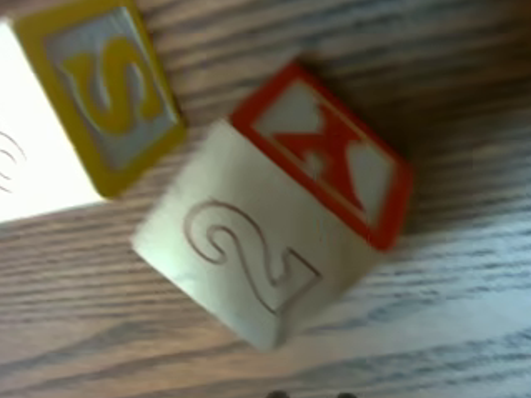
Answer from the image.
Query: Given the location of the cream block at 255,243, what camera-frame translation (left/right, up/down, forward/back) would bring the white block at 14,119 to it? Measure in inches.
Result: 1.4 inches right, 0.7 inches down, 0.1 inches back
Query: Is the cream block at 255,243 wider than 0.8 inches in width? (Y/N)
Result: Y
